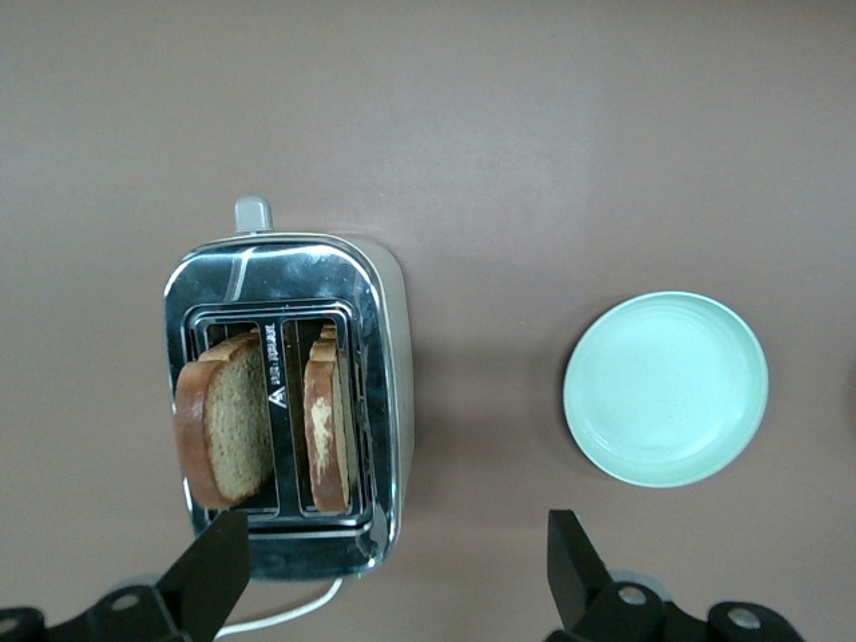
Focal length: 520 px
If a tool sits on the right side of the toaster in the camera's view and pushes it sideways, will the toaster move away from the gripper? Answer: yes
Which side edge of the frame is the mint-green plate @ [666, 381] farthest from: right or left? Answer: left
